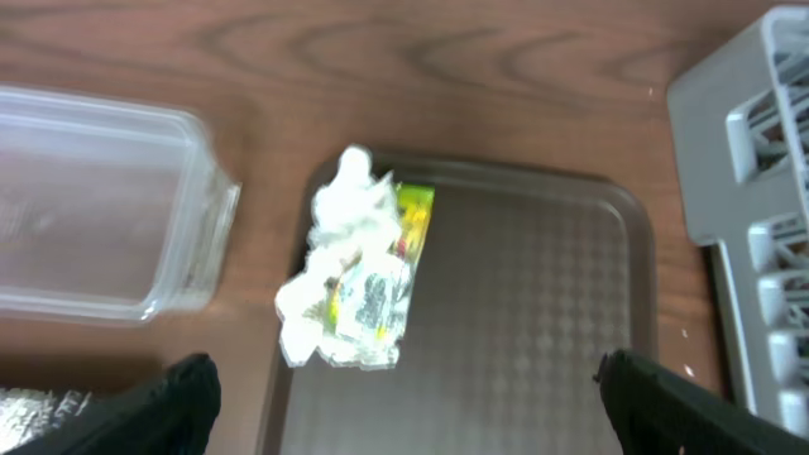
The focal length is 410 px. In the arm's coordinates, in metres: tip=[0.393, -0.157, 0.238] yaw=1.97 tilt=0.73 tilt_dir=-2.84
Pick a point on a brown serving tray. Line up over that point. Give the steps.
Brown serving tray: pixel (535, 290)
Going straight down, the gripper lands at: (378, 349)
Gap right in the picture: about 0.133 m
Gap up in the picture: about 0.050 m
Picture right, in the arm's axes = (cos(yaw), sin(yaw)) = (cos(1.97), sin(1.97)) = (-0.389, 0.921)
Picture up, in the arm's axes = (-sin(yaw), cos(yaw)) = (-0.921, -0.389)
Move = gap right * picture right + gap up * picture up = 0.133 * (-0.389, 0.921) + 0.050 * (-0.921, -0.389) = (-0.098, 0.103) m
New position = tip + move = (0.393, -0.157) + (-0.098, 0.103) = (0.295, -0.054) m
Length of the move = sqrt((-0.098)^2 + 0.103^2) = 0.142 m
Already lined up (within 0.02 m)? 0.142 >= 0.02, so no
